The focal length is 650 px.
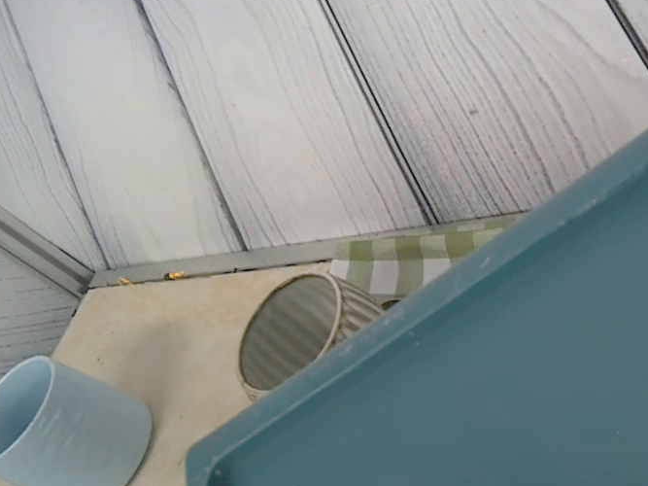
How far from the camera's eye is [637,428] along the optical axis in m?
0.107

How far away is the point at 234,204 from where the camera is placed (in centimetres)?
64.0

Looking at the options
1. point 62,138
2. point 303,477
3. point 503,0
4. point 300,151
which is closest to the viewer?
point 303,477

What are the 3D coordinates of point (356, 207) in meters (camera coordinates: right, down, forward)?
(0.028, -0.025, 0.558)

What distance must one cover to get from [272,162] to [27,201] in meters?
0.318

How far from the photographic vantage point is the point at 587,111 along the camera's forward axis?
416 millimetres

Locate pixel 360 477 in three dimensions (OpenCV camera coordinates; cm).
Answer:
(0.7, 4.6, 13.8)

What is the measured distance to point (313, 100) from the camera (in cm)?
55.6

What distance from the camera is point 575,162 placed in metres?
0.426

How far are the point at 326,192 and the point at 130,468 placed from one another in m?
0.251

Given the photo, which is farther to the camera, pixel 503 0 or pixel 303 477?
pixel 503 0

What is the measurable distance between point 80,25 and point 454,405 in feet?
2.017

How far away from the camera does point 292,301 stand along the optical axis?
0.447m

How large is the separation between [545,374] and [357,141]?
0.427 m

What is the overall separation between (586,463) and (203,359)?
49.0cm

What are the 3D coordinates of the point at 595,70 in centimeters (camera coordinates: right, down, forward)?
(16.8, -10.4, 41.0)

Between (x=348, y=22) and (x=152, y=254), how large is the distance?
0.315m

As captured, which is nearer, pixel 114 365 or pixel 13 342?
pixel 114 365

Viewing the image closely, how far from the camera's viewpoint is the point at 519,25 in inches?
17.28

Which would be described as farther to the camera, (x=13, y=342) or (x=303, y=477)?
(x=13, y=342)

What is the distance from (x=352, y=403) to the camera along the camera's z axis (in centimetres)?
15.3

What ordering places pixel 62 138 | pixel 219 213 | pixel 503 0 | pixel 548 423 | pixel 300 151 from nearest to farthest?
1. pixel 548 423
2. pixel 503 0
3. pixel 300 151
4. pixel 219 213
5. pixel 62 138

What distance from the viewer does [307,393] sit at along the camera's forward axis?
15.7cm
